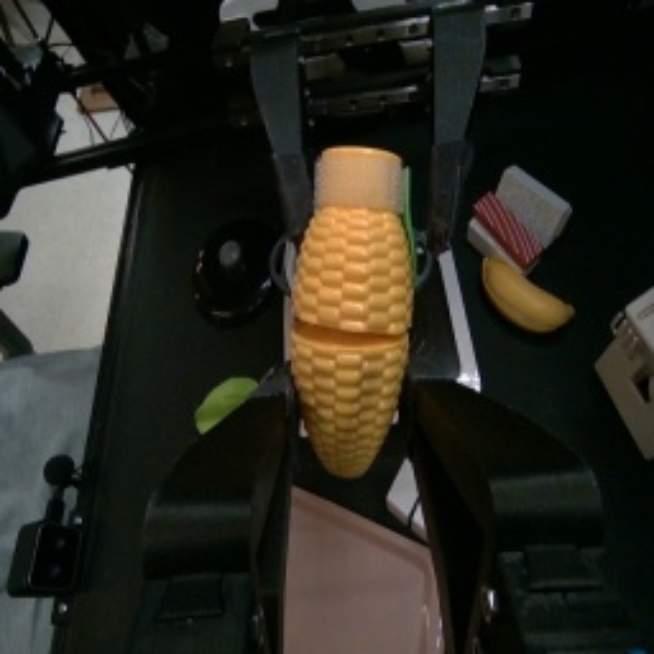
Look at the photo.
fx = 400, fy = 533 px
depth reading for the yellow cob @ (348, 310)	10 cm
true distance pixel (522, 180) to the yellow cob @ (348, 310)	41 cm
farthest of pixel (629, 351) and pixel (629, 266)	pixel (629, 266)
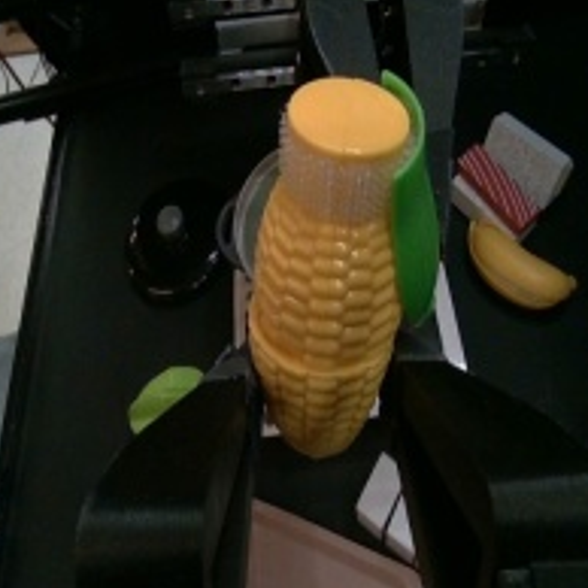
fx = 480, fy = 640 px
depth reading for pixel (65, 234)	53 cm
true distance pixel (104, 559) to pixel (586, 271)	46 cm
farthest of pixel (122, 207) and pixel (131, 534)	pixel (122, 207)
